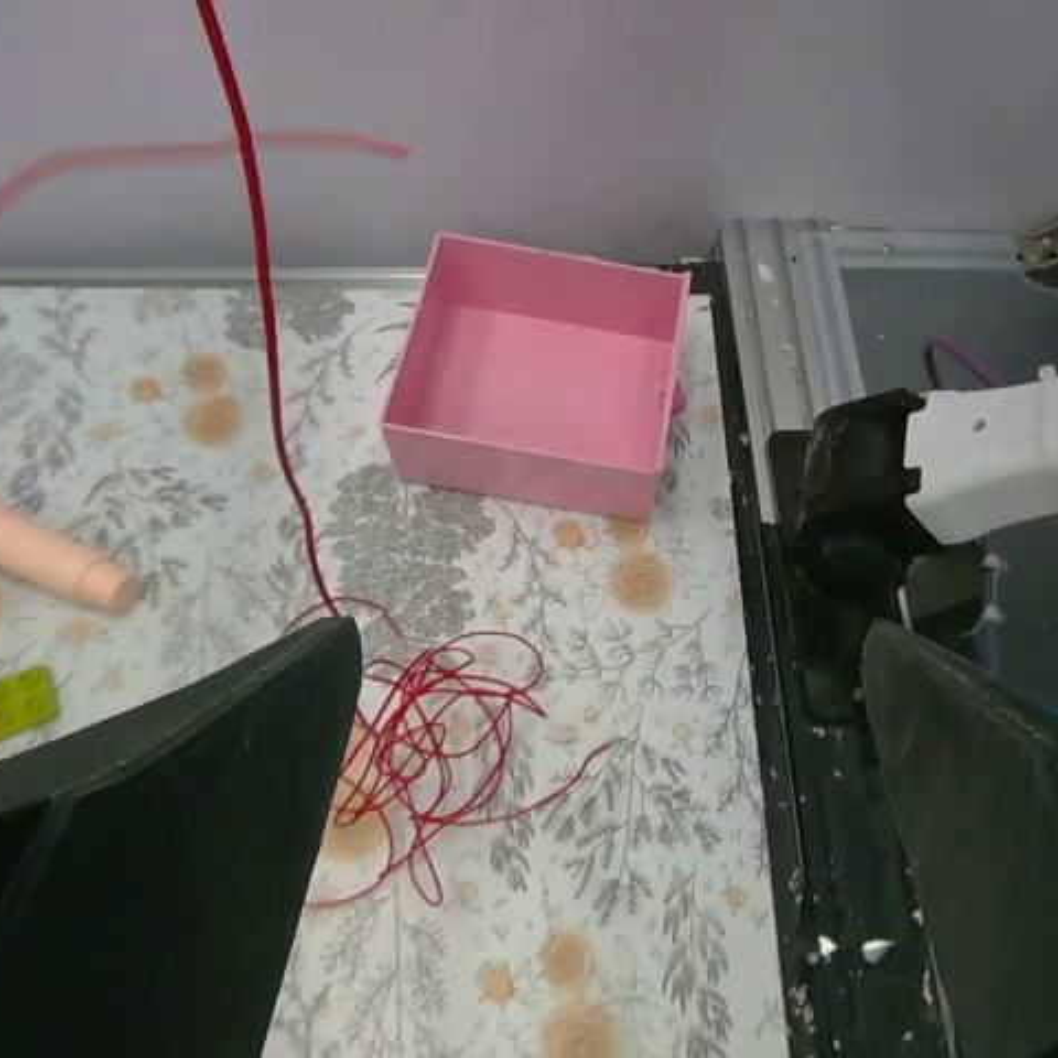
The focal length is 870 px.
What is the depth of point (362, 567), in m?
0.54
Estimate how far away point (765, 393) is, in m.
0.62
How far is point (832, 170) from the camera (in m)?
0.63
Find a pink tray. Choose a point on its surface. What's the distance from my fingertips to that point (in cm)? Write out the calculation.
Where the fingertips would meet: pixel (611, 641), depth: about 14.9 cm
Pink tray: pixel (536, 375), depth: about 60.2 cm
Forward = object depth - fingertip depth = 60.2 - 14.9 = 45.3 cm
Right of the fingertips: about -5.6 cm
Down from the fingertips: about -13.0 cm
Straight-line distance = sqrt(forward^2 + right^2 + down^2) = sqrt(45.3^2 + (-5.6)^2 + (-13.0)^2) = 47.5 cm
